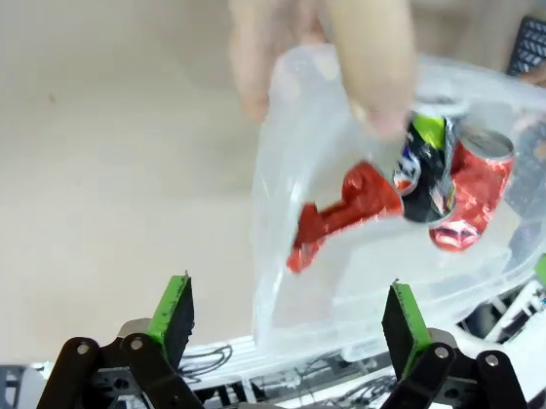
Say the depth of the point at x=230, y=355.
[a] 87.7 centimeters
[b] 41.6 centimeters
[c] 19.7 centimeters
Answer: a
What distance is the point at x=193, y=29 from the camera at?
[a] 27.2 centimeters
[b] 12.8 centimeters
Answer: a
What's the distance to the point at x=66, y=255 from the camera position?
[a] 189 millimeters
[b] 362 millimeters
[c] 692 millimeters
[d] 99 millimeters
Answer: b
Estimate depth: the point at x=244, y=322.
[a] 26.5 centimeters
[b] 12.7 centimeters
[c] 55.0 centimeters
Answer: c
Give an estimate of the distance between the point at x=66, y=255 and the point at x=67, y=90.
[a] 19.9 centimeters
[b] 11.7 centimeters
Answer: a
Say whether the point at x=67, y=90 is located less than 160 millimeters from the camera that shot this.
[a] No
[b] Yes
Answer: a
